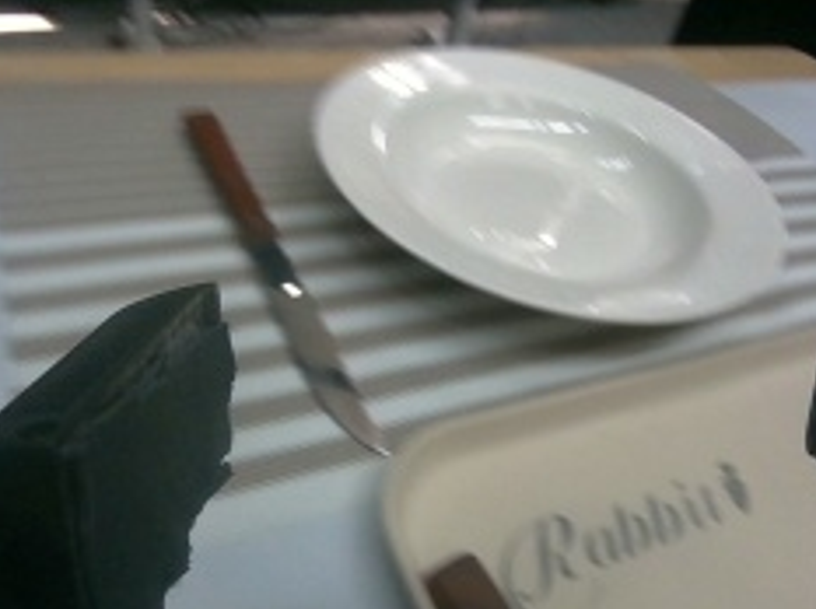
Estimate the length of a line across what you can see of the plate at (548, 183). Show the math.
Physical size ≈ 20.7 cm
Edges: (323, 98), (774, 272)
Size in the image = √((774 - 323)² + (272 - 98)²) = 483 px
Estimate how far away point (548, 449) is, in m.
0.26
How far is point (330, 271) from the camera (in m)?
0.31
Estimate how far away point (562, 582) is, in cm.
22.1
